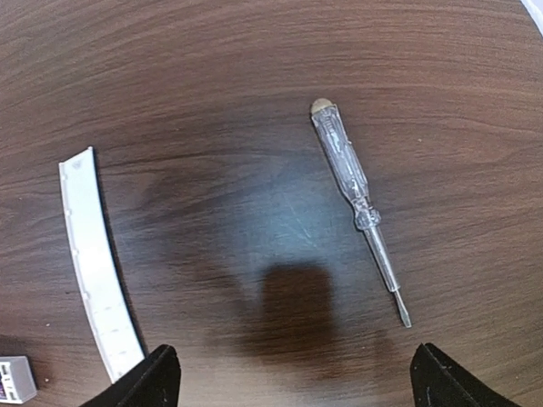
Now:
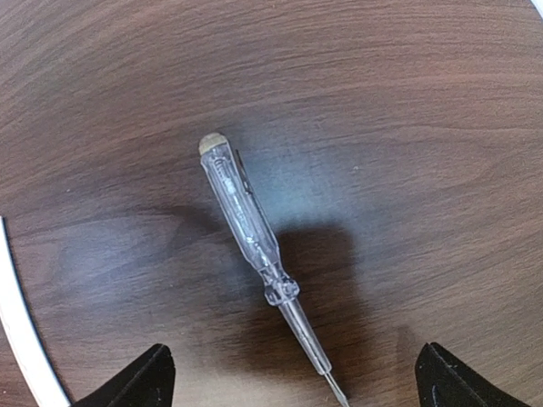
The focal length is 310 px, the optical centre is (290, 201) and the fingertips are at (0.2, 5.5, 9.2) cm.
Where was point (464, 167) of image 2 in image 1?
[492, 151]
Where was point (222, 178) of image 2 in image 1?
[330, 130]
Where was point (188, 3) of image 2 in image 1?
[292, 4]
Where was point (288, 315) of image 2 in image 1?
[372, 239]
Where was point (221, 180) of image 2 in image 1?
[329, 131]
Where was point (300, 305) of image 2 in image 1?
[380, 232]
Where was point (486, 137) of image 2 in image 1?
[507, 133]
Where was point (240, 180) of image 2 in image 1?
[344, 133]
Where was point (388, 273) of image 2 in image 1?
[442, 218]
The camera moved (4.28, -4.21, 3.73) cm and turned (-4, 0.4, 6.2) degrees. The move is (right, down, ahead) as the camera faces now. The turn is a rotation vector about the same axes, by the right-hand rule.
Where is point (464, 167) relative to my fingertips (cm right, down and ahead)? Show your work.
In image 1: (492, 151)
Lens distortion: too large to triangulate
Depth by eye ≈ 13.1 cm
Right of the camera ≈ 8.3 cm
Down from the camera ≈ -1.6 cm
From the fingertips = (right, down, depth) − fingertips = (8.3, -1.6, 13.1) − (0.2, 5.5, 9.2) = (8.1, -7.1, 3.9) cm
Between the fingers? no
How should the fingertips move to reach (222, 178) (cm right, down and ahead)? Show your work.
In image 1: (330, 130)
Lens distortion: small
With the camera's turn undone = (330, 130) rotated by (4, -0.4, -6.2) degrees = (319, 103)
Disparity in x = 319 − 222 = 97 px
Pixels from centre = 319 − 290 = 29 px
Depth = (focal length × move right − pixels from centre × move ahead) / disparity = (310 × 4.28 − 29 × 3.73) / 97 = (1326.8 − 108.17) / 97 = 1218.63 / 97 = 12.6 cm
Right of the camera = (x − centre x) × depth / focal length = (222 − 290) × 12.6 / 310 = -2.8 cm
Down from the camera = (y − centre y) × depth / focal length = (178 − 201) × 12.6 / 310 = -0.9 cm
From the fingertips = (right, down, depth) − fingertips = (-2.8, -0.9, 12.6) − (0.2, 5.5, 9.2) = (-3.0, -6.4, 3.4) cm
Between the fingers? no
